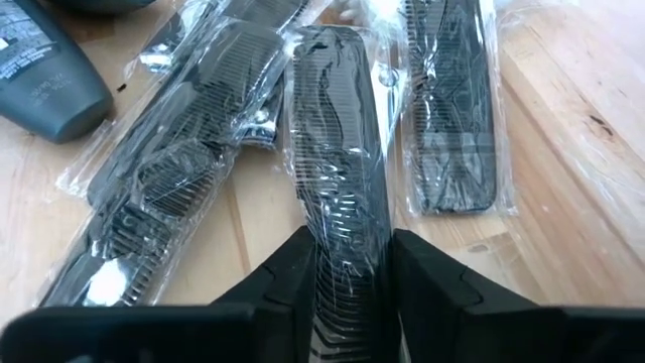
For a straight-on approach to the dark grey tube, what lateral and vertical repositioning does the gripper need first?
4.5 in to the left and 1.9 in up
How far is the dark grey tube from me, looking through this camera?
approximately 4.8 in
